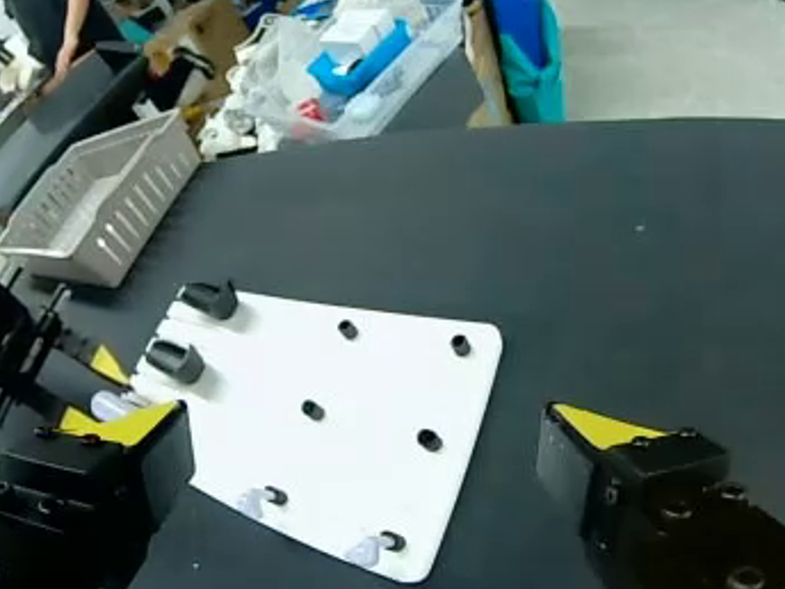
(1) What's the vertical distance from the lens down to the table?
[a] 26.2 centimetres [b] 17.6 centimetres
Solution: [a] 26.2 centimetres
